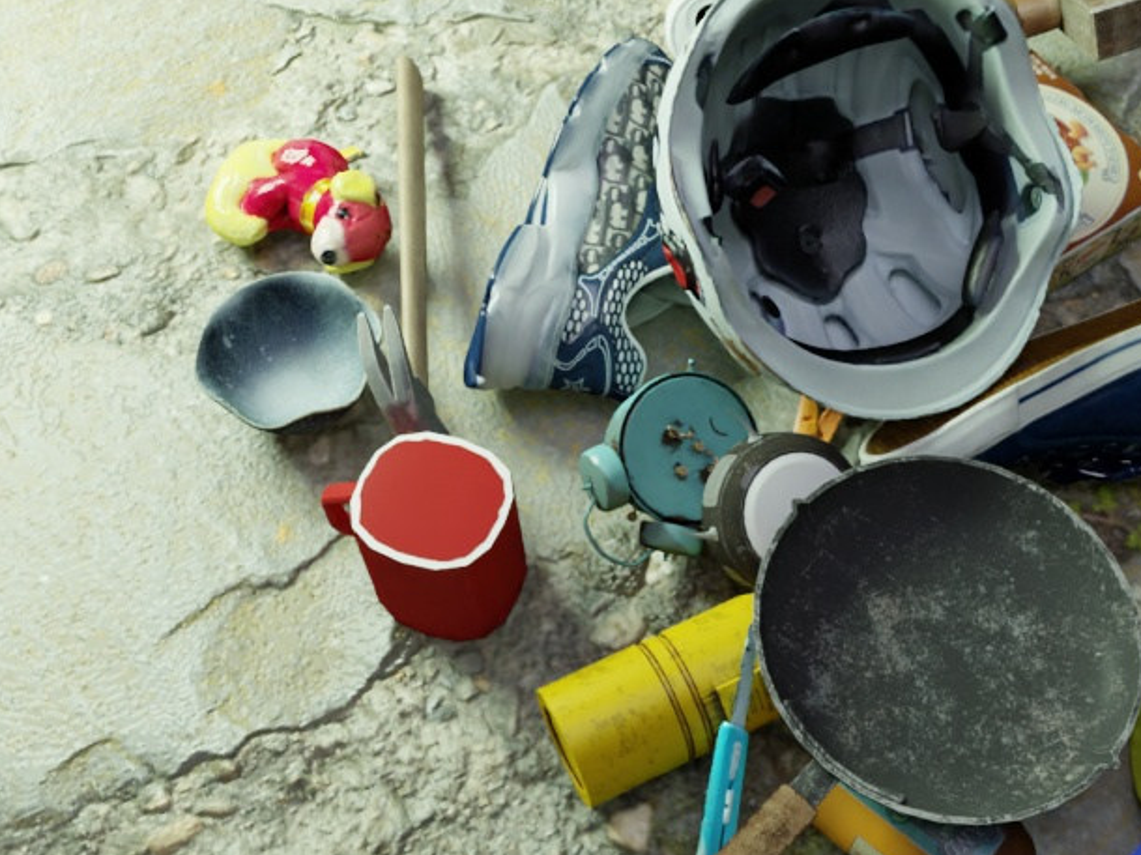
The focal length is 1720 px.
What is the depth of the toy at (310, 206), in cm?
109.8
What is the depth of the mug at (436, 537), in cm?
95.6
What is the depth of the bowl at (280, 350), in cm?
103.3
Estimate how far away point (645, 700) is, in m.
0.89
